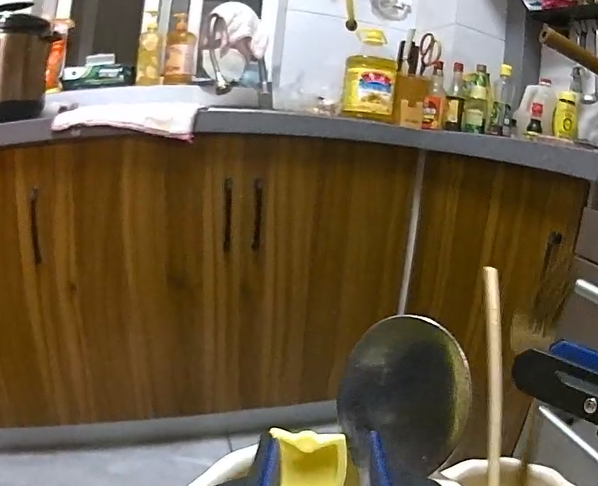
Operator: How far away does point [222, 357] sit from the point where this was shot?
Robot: Looks like 99.8 cm.
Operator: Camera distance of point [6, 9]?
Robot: Depth: 81.6 cm.
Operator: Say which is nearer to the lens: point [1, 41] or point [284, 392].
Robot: It's point [1, 41].
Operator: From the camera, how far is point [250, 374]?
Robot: It's about 103.1 cm away.
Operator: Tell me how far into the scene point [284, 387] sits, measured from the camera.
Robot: It's 107.0 cm away.
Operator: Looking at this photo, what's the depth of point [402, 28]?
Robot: It's roughly 145.2 cm from the lens.
